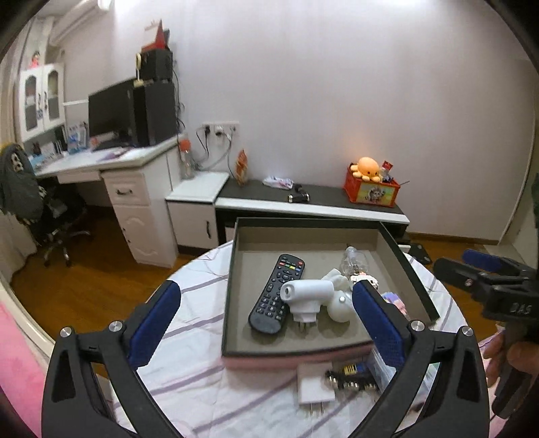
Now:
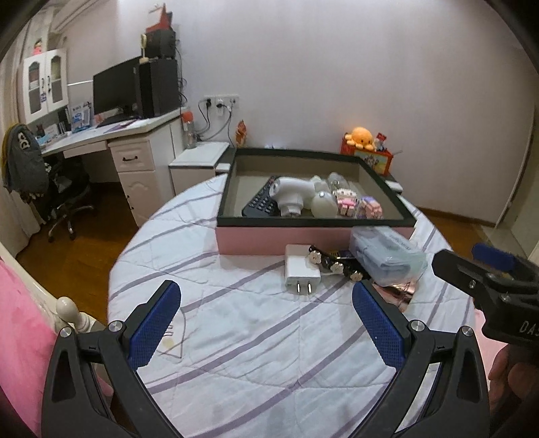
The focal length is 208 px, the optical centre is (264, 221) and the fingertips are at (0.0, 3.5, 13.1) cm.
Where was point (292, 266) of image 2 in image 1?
[306, 390]
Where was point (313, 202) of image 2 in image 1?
[331, 308]
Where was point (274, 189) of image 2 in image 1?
[286, 293]
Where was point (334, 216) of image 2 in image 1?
[354, 330]
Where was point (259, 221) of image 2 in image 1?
[270, 354]
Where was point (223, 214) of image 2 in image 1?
[227, 343]
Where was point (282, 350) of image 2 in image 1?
out of view
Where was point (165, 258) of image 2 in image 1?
[168, 371]
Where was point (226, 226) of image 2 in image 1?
[233, 356]
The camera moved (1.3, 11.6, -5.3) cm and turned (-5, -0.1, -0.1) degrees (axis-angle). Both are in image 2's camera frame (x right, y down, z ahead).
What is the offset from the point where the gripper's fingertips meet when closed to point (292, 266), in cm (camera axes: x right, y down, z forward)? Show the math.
In image 1: (306, 390)
Lens distortion: too large to triangulate
Depth ≈ 23.2 cm
Right of the camera = (x - centre x) × depth / focal length = (292 - 264) × 23.2 / 208 = 3.1 cm
Down from the camera = (y - centre y) × depth / focal length = (266 - 221) × 23.2 / 208 = 5.0 cm
Offset = (right, down, depth) - fingertips = (3.1, 5.0, 23.2) - (0.0, 3.5, 13.1) = (3.1, 1.5, 10.1) cm
Between the fingers? no
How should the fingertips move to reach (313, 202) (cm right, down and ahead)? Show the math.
In image 1: (331, 308)
Lens distortion: too large to triangulate
Depth ≈ 30.0 cm
Right of the camera ≈ 7.3 cm
Down from the camera ≈ -2.8 cm
Offset = (right, down, depth) - fingertips = (7.3, -2.8, 30.0) - (0.0, 3.5, 13.1) = (7.3, -6.3, 16.9) cm
Between the fingers? no
